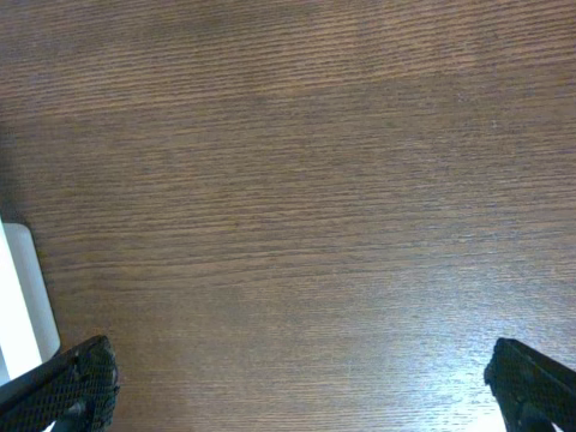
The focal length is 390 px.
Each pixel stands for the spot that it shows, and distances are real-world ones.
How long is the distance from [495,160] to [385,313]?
10.3cm

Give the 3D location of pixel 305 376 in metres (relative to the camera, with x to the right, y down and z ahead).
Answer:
(0.011, 0.095, 0.232)

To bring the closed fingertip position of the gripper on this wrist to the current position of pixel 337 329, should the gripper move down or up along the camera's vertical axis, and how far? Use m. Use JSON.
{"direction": "down", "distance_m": 0.031}

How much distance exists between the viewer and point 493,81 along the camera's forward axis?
19.7 cm

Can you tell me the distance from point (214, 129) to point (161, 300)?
0.11 meters

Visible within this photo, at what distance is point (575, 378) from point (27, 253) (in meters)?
0.26

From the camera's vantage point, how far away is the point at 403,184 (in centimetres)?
21.0

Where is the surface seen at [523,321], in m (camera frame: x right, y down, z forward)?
(0.133, 0.059, 0.213)

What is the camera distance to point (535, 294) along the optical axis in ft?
0.69

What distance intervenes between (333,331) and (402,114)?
128 millimetres

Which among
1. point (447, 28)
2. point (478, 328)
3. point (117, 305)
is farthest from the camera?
point (117, 305)

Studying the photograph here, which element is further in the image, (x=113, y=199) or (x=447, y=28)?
(x=113, y=199)

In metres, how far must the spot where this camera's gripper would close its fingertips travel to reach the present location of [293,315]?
0.13

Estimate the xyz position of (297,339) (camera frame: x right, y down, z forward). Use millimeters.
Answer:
(6, 72, 229)

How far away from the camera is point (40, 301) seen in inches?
9.12

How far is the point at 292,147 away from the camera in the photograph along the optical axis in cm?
21.3

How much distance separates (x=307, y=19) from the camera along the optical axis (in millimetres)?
203

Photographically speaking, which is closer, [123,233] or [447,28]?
[447,28]

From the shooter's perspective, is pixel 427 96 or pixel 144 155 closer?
pixel 427 96

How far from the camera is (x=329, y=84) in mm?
206

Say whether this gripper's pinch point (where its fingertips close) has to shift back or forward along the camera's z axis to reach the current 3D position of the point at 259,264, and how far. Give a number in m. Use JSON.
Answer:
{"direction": "forward", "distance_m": 0.130}

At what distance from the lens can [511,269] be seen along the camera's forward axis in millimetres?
210

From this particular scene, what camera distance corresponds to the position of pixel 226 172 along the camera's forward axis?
0.22 metres

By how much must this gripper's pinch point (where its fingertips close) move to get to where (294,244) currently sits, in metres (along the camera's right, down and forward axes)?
(0.001, -0.019, 0.126)

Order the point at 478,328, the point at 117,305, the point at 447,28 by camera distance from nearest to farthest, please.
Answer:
the point at 447,28, the point at 478,328, the point at 117,305

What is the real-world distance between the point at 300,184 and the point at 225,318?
91 millimetres

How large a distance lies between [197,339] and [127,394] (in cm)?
6.0
